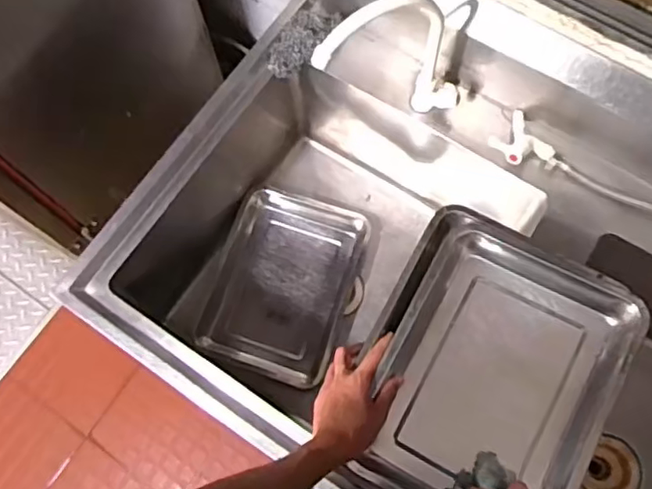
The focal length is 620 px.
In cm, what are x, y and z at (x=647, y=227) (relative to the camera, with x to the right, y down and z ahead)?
(50.4, -2.6, 96.9)

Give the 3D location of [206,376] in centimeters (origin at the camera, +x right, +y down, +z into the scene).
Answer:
(-18.2, 20.2, 94.4)

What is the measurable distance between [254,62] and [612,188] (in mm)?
623

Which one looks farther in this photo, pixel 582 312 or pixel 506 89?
pixel 506 89

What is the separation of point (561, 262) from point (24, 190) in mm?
893

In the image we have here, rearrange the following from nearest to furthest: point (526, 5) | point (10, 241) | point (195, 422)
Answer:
point (526, 5), point (195, 422), point (10, 241)

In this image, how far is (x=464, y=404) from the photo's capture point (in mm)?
811

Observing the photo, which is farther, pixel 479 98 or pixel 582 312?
pixel 479 98

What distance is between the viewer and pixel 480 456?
771 mm

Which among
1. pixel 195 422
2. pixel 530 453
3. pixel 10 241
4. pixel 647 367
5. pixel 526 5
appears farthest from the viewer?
pixel 10 241

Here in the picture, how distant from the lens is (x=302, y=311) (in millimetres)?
1217

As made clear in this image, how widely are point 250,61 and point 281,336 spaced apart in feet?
1.696

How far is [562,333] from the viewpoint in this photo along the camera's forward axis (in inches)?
31.83

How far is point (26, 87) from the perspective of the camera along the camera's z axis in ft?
3.290

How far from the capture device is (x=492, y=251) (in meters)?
0.836

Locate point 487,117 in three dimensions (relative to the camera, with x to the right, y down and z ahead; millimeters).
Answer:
(268, -211, 1026)

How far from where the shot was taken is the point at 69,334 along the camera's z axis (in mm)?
1668

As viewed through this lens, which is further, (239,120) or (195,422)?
(195,422)

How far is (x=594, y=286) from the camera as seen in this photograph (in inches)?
31.11

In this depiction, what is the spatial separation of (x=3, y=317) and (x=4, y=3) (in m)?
1.094

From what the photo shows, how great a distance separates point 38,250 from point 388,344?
1330 mm

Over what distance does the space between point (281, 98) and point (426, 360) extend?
0.581 metres

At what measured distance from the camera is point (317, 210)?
125.3 centimetres
